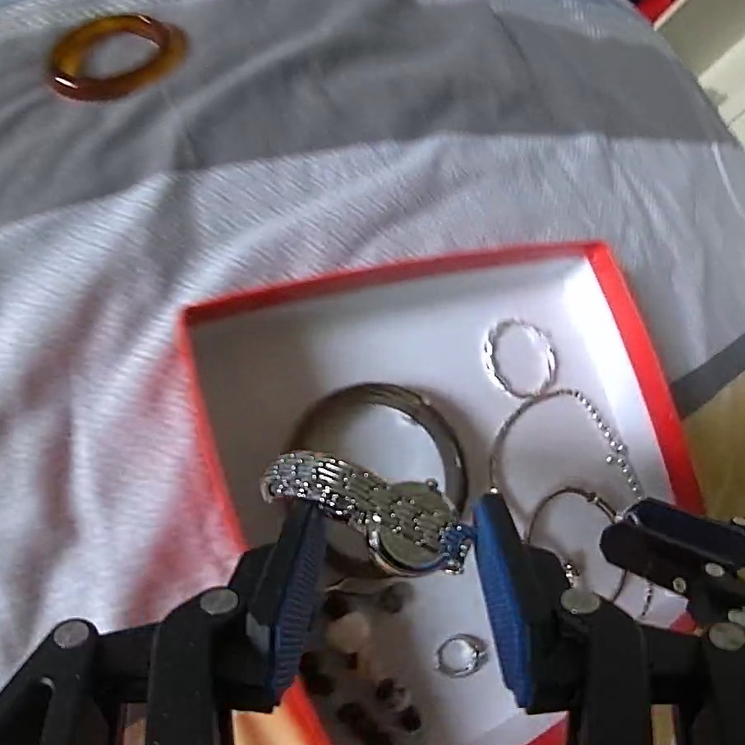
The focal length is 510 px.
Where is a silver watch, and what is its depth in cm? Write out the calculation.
Position in the image: (410, 526)
Endpoints: (260, 489), (467, 543)
Apparent span = sqrt((467 - 260)^2 + (543 - 489)^2) = 214 px
Real span: about 5.1 cm
Depth = focal length * real span / apparent span = 510 * 5.1 / 214 = 12.2 cm
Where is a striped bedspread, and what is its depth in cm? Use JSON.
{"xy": [406, 75], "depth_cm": 27.2}
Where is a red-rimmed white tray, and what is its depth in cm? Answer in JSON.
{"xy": [264, 352], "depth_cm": 19.2}
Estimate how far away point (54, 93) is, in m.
0.187
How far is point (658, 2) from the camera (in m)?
1.052
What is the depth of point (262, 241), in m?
0.208
